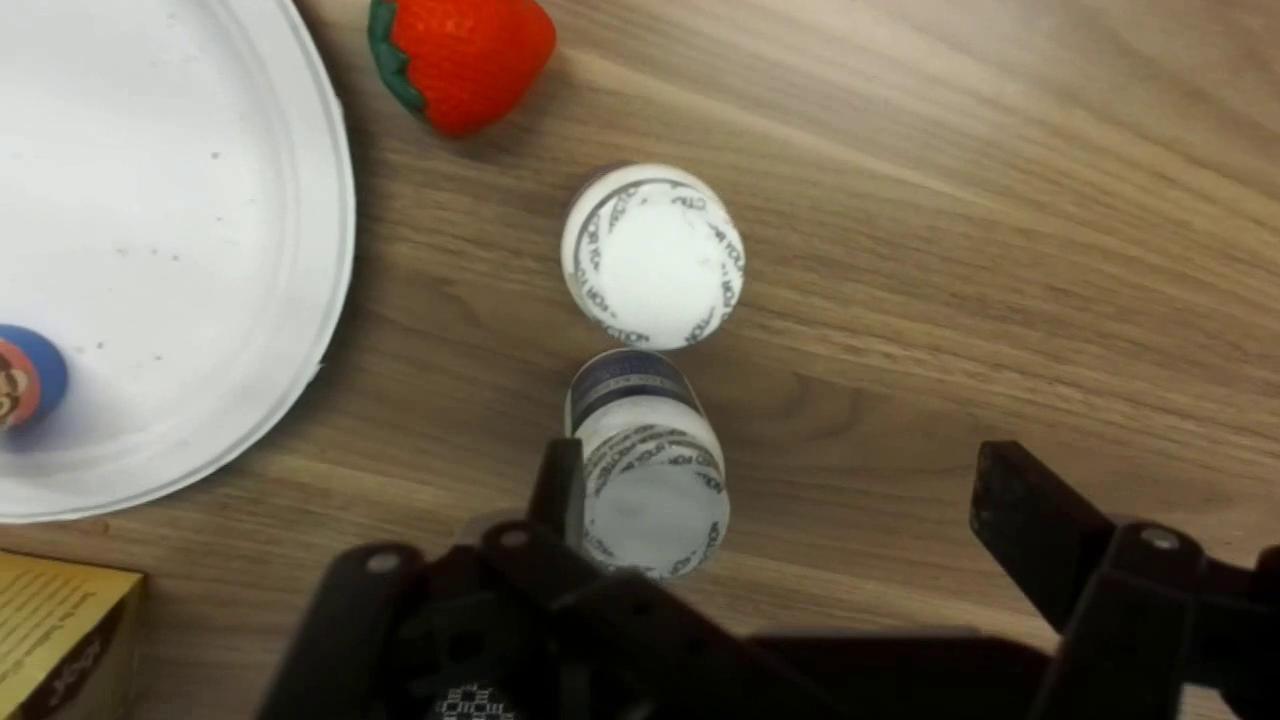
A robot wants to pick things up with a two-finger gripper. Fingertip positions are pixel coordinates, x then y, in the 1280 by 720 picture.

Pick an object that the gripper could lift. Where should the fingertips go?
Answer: [[552, 312], [738, 177]]

